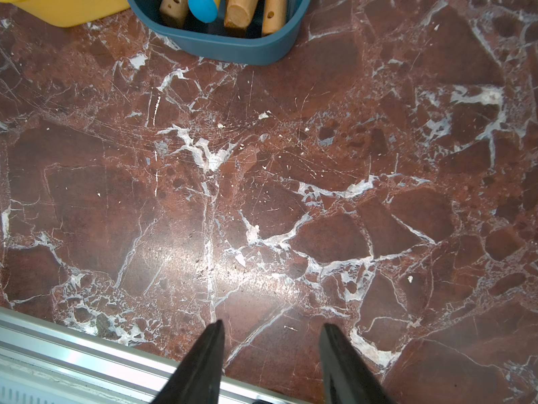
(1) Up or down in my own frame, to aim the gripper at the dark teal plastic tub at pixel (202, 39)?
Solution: Shift up.
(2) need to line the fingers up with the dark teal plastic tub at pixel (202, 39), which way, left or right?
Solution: Pretty sure it's left.
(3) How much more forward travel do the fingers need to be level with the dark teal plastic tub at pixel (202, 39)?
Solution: 166 mm or so.
